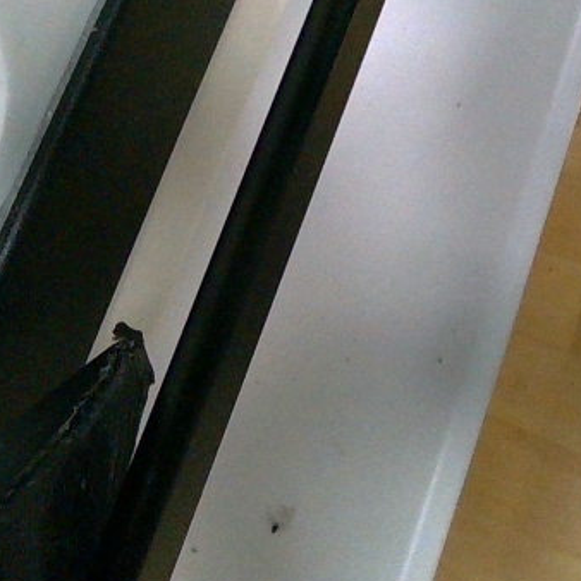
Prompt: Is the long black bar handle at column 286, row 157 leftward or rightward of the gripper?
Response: Left

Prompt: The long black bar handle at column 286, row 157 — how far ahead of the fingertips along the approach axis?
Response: 0.013 m

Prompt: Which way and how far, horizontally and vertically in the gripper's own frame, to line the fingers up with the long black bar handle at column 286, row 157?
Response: Left by 0.019 m and up by 0.025 m

